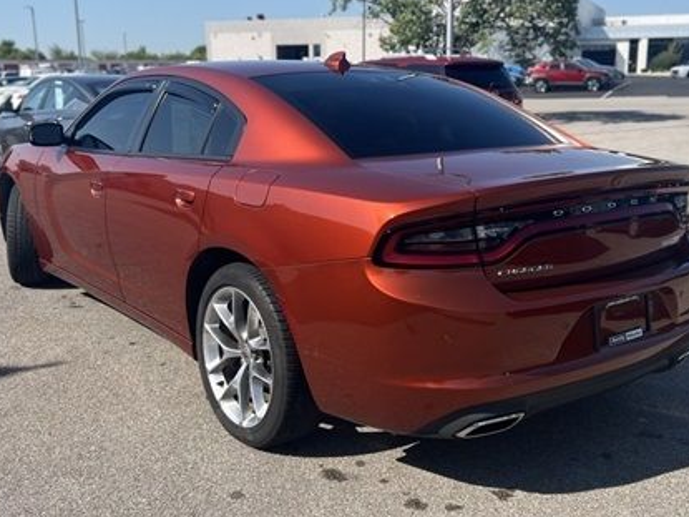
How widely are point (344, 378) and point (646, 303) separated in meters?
1.22

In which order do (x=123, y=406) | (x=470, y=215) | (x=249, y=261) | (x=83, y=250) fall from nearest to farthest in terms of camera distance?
1. (x=470, y=215)
2. (x=249, y=261)
3. (x=123, y=406)
4. (x=83, y=250)

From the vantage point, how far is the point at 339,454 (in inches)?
140

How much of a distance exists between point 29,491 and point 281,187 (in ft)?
4.97

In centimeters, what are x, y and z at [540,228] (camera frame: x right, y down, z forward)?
(69, -11, 297)

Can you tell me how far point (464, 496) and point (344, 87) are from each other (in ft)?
6.55

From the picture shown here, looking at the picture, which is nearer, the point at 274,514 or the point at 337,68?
the point at 274,514

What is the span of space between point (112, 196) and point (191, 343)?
3.26 ft

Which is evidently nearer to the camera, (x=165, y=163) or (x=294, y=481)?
(x=294, y=481)

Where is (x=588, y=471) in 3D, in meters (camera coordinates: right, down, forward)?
(0.97, 0.84, 3.35)

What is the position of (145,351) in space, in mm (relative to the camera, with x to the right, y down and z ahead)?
(-1124, 524, 4786)

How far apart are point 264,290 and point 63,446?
3.81 feet

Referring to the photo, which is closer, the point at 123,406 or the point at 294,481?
the point at 294,481

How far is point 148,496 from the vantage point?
127 inches

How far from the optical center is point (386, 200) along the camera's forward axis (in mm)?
2898

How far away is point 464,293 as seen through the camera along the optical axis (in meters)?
2.84

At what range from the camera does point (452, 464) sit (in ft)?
11.3

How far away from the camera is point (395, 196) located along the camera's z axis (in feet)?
9.53

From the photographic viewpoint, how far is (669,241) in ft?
11.4

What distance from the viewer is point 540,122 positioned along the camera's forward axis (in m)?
4.37

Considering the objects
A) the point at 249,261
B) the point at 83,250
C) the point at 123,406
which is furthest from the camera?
the point at 83,250

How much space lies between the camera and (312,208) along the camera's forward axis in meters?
3.10

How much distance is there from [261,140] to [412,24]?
868 inches
